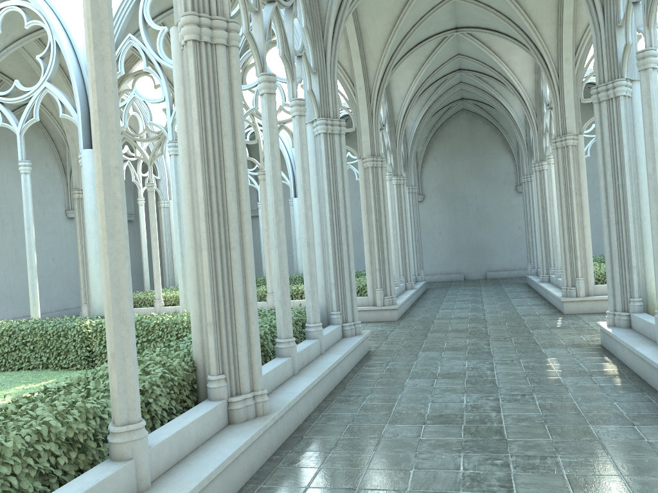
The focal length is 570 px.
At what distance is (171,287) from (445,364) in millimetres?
12792

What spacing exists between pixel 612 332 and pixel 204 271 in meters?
6.21

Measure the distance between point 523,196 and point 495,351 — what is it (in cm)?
1356

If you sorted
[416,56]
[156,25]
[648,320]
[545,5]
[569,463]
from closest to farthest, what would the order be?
[569,463]
[648,320]
[156,25]
[545,5]
[416,56]

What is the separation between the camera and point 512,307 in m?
14.9

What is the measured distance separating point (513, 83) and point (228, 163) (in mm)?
14694

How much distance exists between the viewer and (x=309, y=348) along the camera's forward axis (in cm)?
768

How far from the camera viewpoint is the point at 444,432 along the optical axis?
554 cm

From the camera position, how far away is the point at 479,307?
50.6 ft

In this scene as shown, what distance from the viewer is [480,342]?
10185 mm

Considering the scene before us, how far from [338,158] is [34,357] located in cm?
645

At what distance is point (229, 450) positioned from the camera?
442 cm

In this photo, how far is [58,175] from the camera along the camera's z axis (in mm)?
21456

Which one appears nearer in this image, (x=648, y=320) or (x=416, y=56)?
(x=648, y=320)

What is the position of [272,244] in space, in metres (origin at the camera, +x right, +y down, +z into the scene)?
(-0.70, -0.02, 7.04)

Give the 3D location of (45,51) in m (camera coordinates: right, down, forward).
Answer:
(-5.56, -3.82, 11.17)

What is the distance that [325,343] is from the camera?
849 centimetres

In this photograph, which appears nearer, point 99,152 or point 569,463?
point 99,152

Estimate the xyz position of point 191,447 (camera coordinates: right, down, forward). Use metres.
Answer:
(-1.07, 1.57, 4.45)

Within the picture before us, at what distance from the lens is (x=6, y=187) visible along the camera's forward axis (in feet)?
62.4

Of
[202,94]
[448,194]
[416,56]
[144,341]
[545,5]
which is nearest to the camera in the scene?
[202,94]

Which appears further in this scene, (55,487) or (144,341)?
(144,341)

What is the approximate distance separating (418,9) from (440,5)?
2.66 ft
